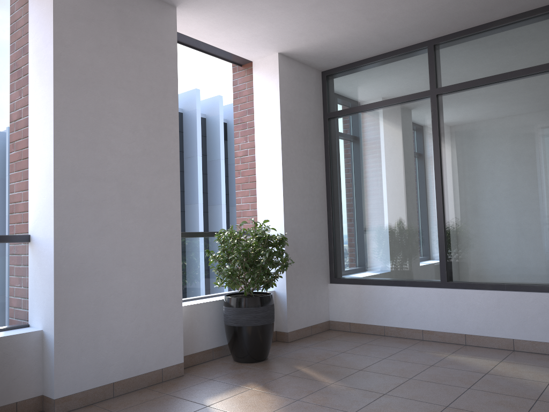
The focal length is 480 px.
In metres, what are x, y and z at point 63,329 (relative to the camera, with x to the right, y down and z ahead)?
(-1.31, 0.77, 2.94)

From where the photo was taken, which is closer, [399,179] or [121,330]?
[121,330]

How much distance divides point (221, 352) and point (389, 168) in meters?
2.46

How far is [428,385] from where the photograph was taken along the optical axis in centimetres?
321

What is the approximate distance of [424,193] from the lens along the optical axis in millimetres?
4652

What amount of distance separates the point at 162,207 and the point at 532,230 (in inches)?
121

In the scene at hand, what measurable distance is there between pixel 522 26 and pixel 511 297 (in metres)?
2.35

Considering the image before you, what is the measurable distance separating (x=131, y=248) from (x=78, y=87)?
3.73 feet

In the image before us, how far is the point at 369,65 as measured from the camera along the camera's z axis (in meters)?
5.07

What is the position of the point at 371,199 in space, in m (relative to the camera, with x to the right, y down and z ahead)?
(1.03, -0.07, 5.01)

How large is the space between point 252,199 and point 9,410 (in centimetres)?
285

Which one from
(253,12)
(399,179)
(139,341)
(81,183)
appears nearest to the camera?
(81,183)

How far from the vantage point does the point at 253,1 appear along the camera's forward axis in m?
3.77

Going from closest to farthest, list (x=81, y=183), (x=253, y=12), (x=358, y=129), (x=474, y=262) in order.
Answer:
1. (x=81, y=183)
2. (x=253, y=12)
3. (x=474, y=262)
4. (x=358, y=129)

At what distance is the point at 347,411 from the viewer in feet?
9.16

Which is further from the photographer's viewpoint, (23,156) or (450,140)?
(450,140)

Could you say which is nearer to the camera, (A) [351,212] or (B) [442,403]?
(B) [442,403]

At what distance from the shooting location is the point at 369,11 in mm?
4003

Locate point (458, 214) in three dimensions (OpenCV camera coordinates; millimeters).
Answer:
(1714, 83, 4438)

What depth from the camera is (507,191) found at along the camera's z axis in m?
4.17

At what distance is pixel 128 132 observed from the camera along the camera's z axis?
340cm

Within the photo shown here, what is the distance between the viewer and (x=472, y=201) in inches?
172

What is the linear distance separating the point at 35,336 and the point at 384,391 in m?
2.25
